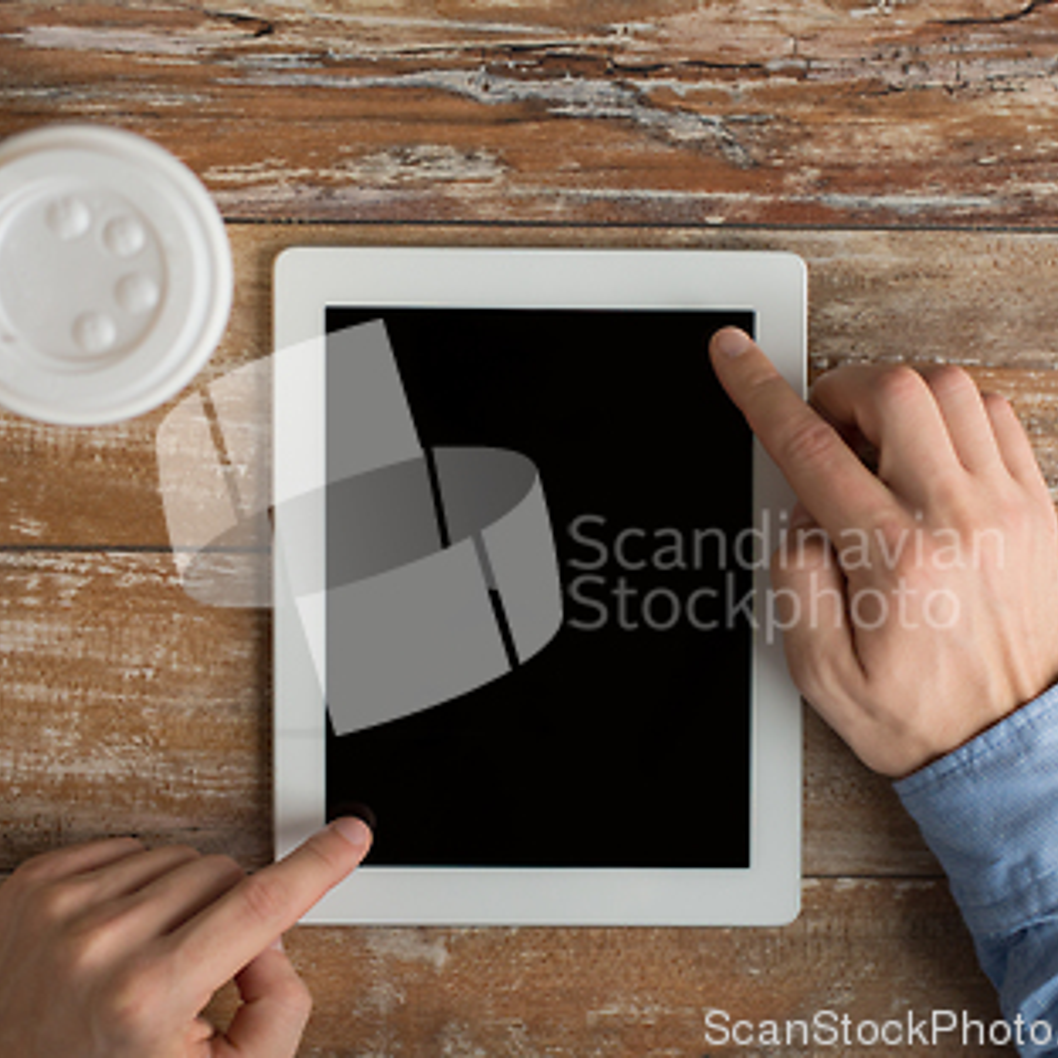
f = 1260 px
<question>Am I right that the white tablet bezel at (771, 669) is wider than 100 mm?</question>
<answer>yes</answer>
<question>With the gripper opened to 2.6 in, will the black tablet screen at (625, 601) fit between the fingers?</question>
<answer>no</answer>
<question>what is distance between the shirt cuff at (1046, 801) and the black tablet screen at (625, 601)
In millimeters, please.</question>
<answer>That's roughly 153 mm.</answer>
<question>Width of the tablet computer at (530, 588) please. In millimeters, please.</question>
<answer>Looks like 174 mm.</answer>
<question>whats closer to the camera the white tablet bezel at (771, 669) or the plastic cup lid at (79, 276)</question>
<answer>The plastic cup lid, I think.</answer>
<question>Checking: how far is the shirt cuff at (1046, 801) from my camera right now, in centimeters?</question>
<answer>The camera is 41.3 cm from the shirt cuff at (1046, 801).</answer>
